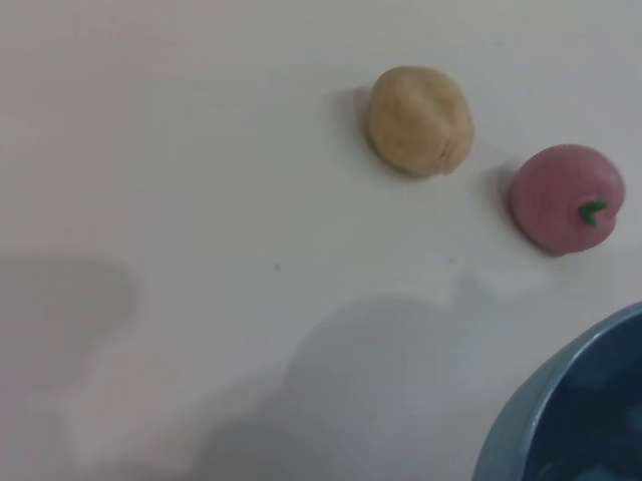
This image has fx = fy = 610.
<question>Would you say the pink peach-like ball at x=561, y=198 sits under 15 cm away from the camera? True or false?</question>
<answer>False.</answer>
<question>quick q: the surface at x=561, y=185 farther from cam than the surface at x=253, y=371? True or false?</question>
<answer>True.</answer>
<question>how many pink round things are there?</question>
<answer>there is one pink round thing.</answer>
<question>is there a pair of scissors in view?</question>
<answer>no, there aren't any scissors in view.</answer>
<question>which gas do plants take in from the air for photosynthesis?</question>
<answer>carbon dioxide</answer>
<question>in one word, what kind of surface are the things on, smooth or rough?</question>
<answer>smooth</answer>
